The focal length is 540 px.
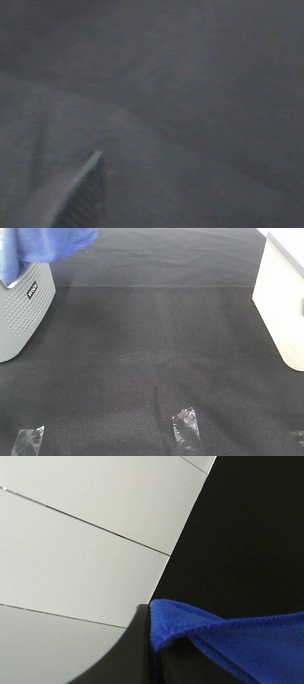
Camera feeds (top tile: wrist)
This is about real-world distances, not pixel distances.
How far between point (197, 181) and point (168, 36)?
0.145m

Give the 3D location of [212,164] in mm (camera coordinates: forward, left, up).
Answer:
(414, -46, -38)

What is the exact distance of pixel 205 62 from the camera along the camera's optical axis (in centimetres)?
46.8

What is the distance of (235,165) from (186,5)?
0.174 meters

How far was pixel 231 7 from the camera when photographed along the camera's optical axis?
1.641 feet

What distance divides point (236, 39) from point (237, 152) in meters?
0.115

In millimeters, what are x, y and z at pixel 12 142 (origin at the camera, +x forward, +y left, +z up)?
(442, 107, -21)

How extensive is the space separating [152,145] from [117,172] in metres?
0.034

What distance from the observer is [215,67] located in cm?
46.4

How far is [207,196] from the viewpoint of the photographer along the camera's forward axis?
40.1cm

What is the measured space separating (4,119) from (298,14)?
10.74 inches

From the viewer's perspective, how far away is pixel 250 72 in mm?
457

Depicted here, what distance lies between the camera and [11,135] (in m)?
0.445

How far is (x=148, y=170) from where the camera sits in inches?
16.41

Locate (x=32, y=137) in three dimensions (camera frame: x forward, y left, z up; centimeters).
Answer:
(44.2, 9.2, -1.7)

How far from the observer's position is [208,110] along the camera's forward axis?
440 mm

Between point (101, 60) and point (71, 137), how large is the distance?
0.257ft

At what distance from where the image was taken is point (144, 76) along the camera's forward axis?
0.466 m
